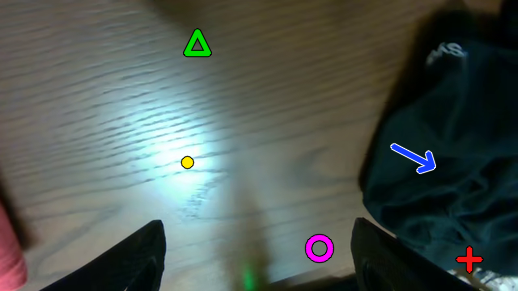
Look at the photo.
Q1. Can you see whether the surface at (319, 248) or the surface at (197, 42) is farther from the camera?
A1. the surface at (319, 248)

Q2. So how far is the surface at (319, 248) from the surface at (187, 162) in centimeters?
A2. 17.2 cm

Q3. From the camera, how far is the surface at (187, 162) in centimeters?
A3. 19.0 cm

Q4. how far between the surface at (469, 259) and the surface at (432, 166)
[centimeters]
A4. 20.4 cm

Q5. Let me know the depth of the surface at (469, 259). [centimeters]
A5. 33.0 cm

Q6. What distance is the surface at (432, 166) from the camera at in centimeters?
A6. 22.4 cm

